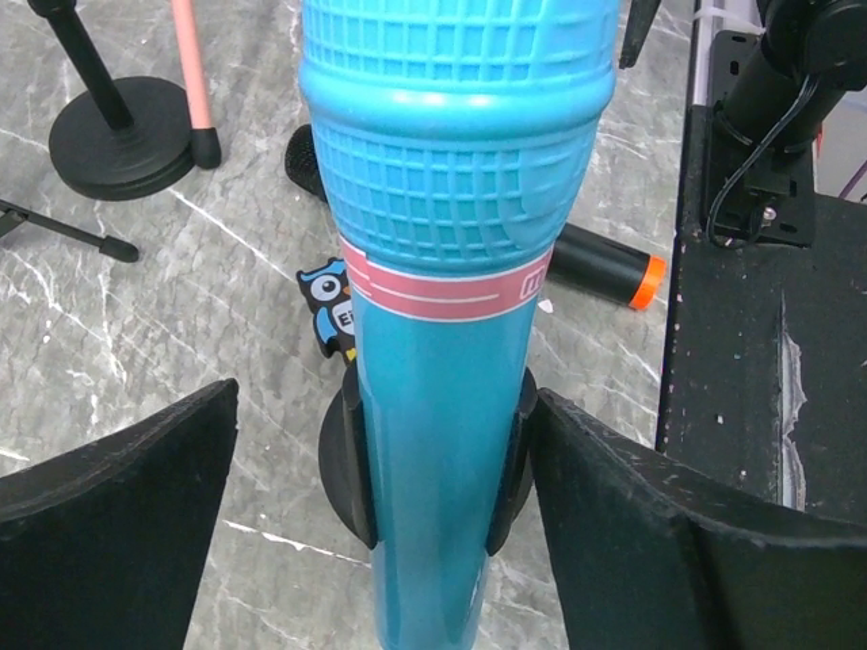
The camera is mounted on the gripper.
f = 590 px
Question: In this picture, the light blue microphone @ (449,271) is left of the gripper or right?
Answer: From what I can see, right.

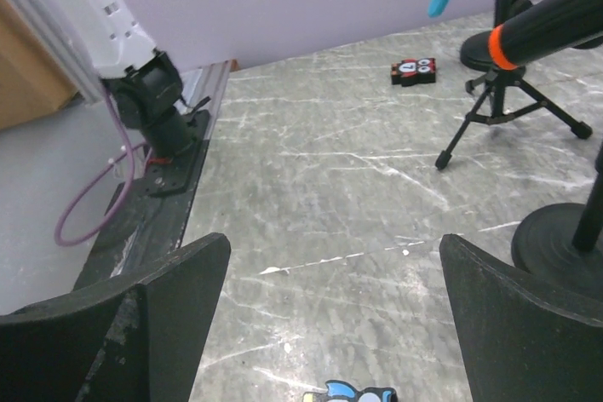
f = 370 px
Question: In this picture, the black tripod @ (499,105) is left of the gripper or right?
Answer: From what I can see, right.

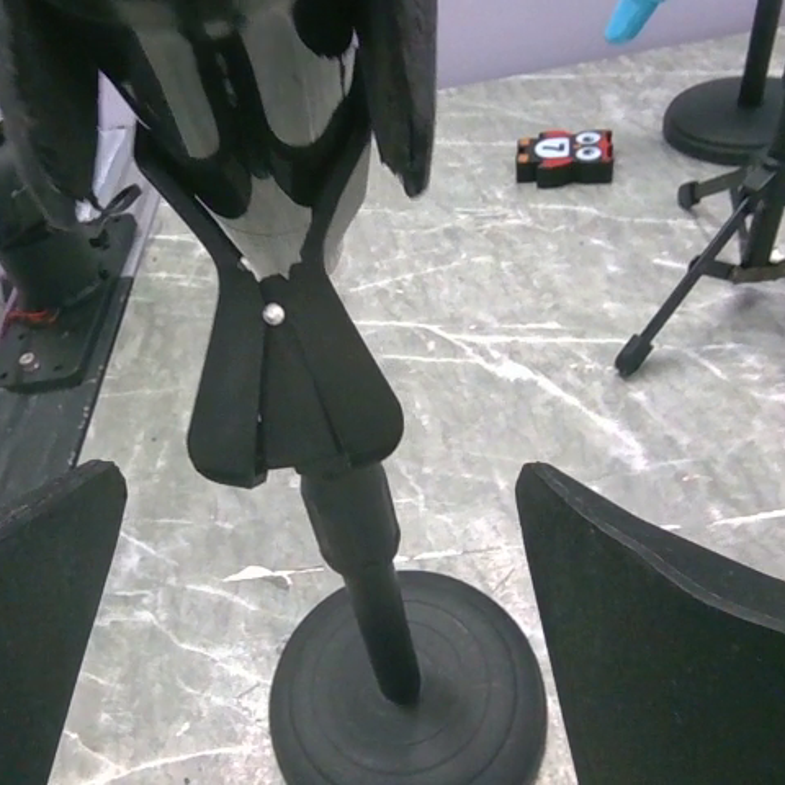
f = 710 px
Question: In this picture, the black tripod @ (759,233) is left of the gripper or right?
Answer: From what I can see, right.

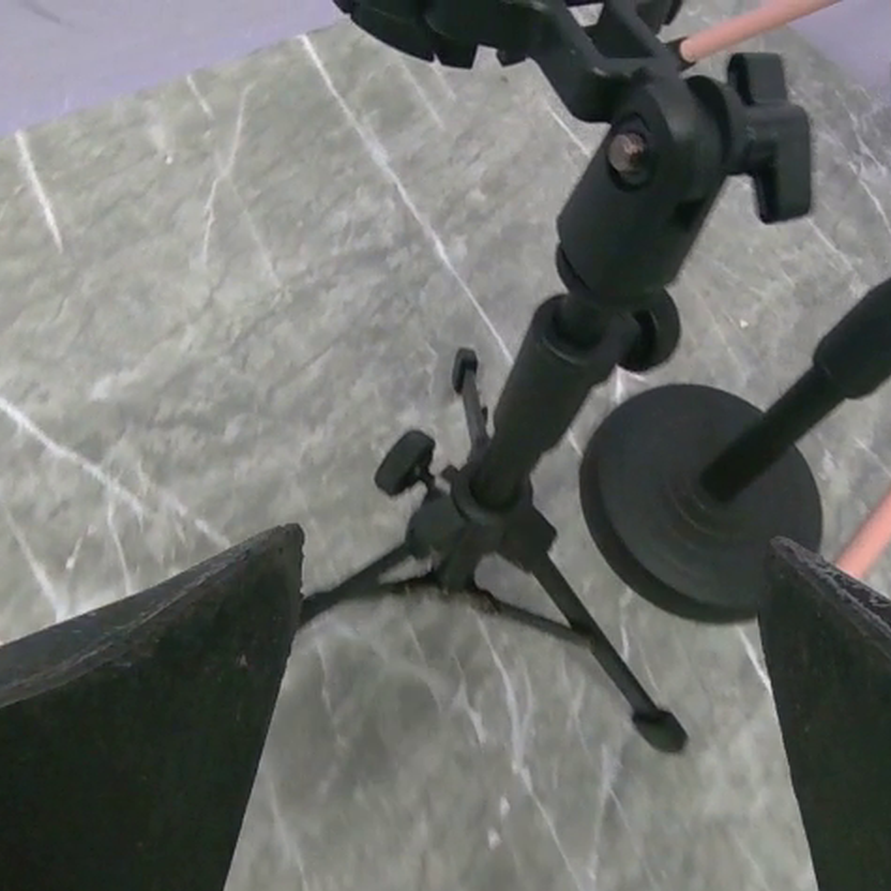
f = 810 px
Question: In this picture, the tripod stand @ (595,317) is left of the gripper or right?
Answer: From what I can see, right.

